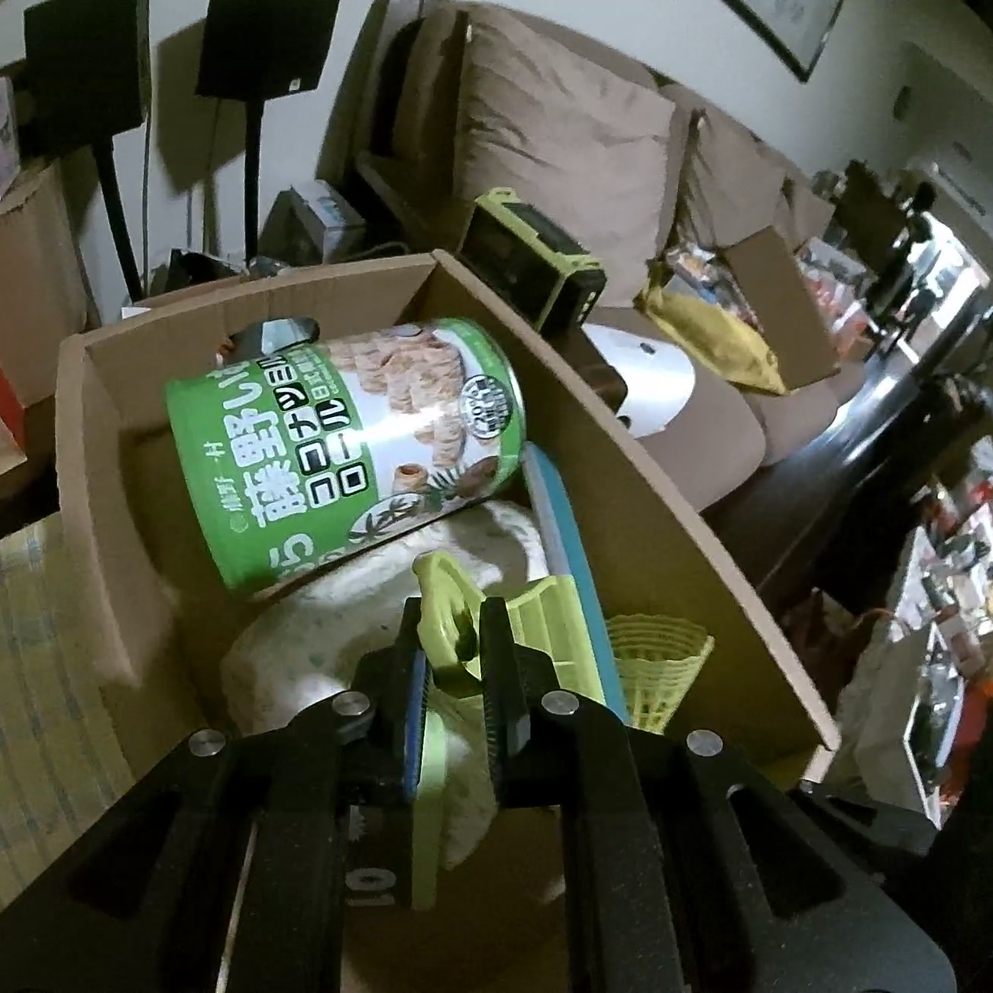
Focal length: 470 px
Where in the image do you see a white patterned pouch, and how far from the camera (in millimeters)?

320,650, 165 mm

